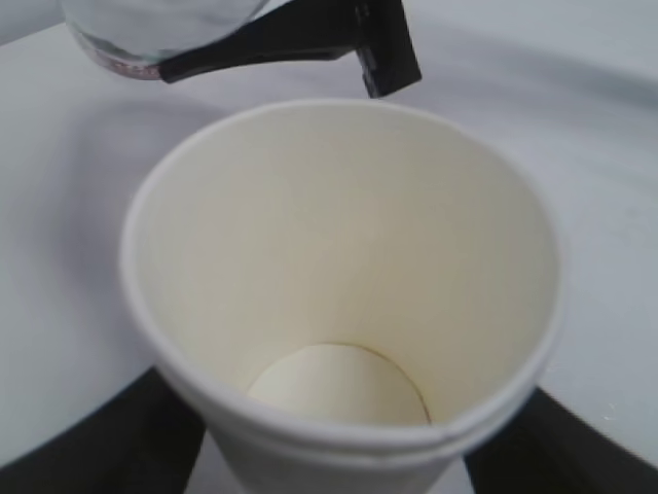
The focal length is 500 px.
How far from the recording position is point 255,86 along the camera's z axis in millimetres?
350

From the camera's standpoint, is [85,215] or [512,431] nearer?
[512,431]

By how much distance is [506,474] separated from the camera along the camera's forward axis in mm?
93

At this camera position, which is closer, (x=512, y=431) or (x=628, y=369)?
(x=512, y=431)

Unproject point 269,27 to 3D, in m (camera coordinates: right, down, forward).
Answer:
(-0.024, -0.081, 0.204)

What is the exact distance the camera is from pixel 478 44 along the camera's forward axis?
417 mm

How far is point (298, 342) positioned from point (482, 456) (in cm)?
6.7

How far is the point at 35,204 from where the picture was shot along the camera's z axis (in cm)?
25.2

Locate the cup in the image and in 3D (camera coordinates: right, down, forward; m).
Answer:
(339, 298), at (0.003, 0.020, 0.146)

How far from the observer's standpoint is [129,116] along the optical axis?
314 mm

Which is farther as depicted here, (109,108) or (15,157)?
(109,108)

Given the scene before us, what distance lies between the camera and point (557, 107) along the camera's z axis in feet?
1.127

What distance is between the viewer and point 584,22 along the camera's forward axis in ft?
1.520

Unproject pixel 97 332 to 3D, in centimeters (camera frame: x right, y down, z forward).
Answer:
(-9.0, 4.0, 19.8)

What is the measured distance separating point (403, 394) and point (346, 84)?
0.256 meters

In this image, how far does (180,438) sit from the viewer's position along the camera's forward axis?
0.325ft

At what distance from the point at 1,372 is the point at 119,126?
168mm

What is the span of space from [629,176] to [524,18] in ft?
0.791
